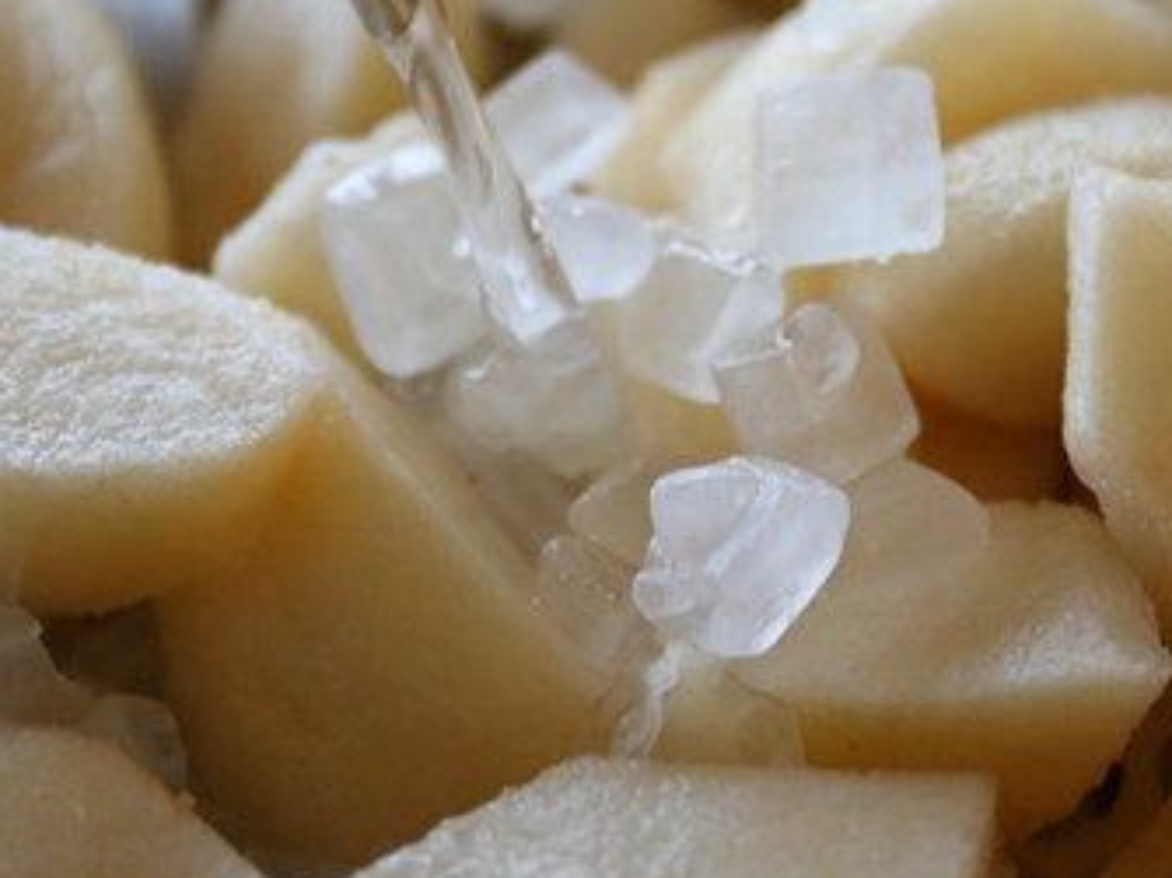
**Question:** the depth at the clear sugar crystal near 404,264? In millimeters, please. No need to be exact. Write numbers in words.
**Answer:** three hundred nine millimetres

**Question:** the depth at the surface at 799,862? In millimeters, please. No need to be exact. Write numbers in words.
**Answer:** two hundred seventy-two millimetres

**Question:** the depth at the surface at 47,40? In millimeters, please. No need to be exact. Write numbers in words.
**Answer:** three hundred thirty-two millimetres

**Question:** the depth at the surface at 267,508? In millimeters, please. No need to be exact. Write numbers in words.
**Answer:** two hundred ninety-four millimetres

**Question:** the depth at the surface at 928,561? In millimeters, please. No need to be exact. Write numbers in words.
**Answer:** two hundred eighty-eight millimetres

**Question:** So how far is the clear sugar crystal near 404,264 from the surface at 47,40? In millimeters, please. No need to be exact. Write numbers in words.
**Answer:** forty millimetres

